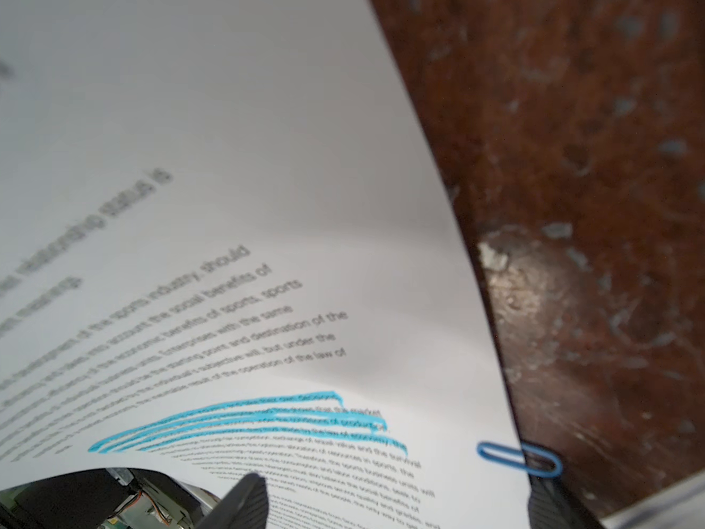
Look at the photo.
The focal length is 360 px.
**Is my end effector aligned on the blue paperclip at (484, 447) inside 35 mm? Return JSON.**
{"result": true}

